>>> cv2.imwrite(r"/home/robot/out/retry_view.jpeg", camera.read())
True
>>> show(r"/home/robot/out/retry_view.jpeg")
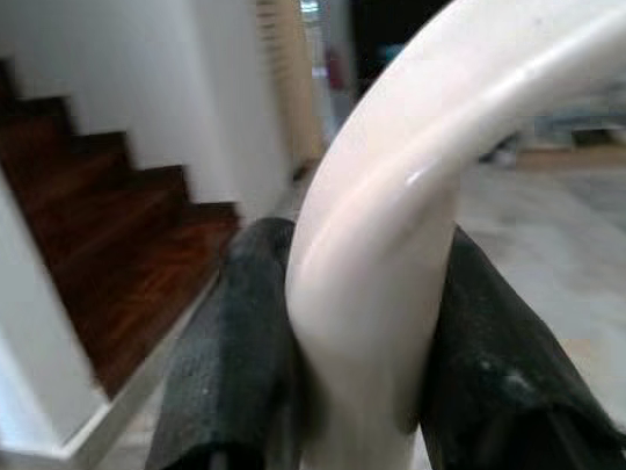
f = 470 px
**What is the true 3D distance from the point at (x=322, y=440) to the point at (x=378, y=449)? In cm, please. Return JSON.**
{"estimate_cm": 0.9}

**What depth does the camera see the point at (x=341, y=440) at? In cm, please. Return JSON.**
{"estimate_cm": 7.0}

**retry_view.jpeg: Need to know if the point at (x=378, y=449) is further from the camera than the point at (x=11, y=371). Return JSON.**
{"estimate": false}

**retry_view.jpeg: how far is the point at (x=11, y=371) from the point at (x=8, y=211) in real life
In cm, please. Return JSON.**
{"estimate_cm": 32.0}

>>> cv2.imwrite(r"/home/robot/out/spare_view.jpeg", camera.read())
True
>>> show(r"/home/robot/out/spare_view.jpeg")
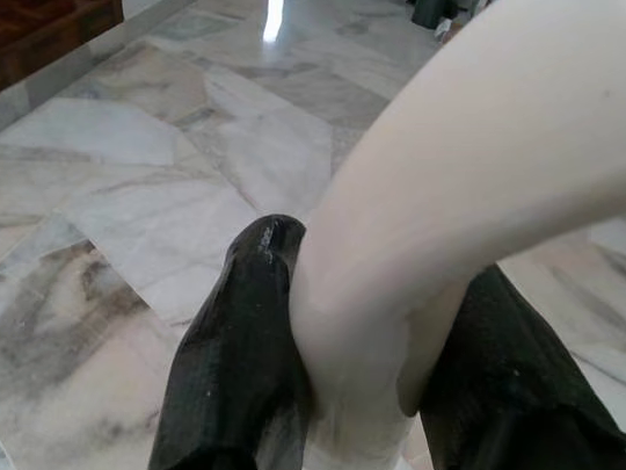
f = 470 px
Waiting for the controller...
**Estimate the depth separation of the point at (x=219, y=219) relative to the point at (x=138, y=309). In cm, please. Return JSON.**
{"estimate_cm": 20.1}

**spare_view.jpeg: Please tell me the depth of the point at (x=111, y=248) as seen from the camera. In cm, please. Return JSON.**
{"estimate_cm": 97.2}

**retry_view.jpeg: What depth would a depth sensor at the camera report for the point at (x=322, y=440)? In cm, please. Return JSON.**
{"estimate_cm": 7.1}

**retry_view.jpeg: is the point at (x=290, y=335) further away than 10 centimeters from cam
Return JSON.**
{"estimate": false}

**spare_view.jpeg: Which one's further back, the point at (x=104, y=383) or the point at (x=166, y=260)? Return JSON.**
{"estimate": "point at (x=166, y=260)"}

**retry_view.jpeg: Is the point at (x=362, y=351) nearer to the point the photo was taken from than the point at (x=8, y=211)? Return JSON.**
{"estimate": true}

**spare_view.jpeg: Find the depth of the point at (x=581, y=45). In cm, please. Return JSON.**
{"estimate_cm": 6.7}

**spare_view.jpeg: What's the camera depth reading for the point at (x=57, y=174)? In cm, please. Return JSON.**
{"estimate_cm": 109.6}

